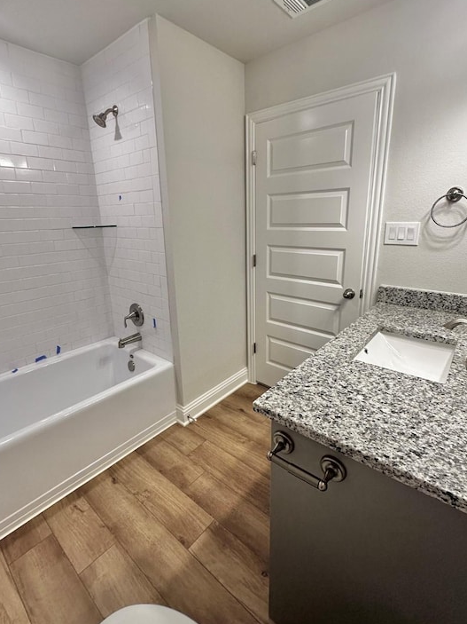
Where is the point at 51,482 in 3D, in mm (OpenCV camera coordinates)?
(-928, 859, 1634)

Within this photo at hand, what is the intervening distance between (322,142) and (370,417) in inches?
64.3

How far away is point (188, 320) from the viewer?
2.05 meters

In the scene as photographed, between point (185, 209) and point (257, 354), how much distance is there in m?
1.31

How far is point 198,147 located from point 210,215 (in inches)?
16.2

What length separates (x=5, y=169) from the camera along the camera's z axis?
1827mm

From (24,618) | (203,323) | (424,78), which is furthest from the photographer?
(203,323)

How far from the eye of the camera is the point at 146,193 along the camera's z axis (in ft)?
6.15

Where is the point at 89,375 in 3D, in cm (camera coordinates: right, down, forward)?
(-108, 46, 235)

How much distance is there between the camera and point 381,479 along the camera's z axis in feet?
2.51

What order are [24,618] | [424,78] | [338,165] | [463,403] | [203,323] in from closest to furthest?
[463,403], [24,618], [424,78], [338,165], [203,323]

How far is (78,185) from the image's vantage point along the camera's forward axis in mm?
2168

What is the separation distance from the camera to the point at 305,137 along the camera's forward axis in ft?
6.17

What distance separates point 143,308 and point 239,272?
30.0 inches

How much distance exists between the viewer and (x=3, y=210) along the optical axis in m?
1.86

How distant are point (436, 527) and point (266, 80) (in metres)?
2.36

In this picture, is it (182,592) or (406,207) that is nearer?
(182,592)

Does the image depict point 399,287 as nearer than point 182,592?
No

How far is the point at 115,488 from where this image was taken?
1.73 m

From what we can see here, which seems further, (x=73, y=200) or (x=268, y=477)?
(x=73, y=200)

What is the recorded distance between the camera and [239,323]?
2.49 m

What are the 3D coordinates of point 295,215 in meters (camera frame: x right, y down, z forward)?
(0.41, -0.66, 2.04)

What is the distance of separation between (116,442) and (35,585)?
67 centimetres
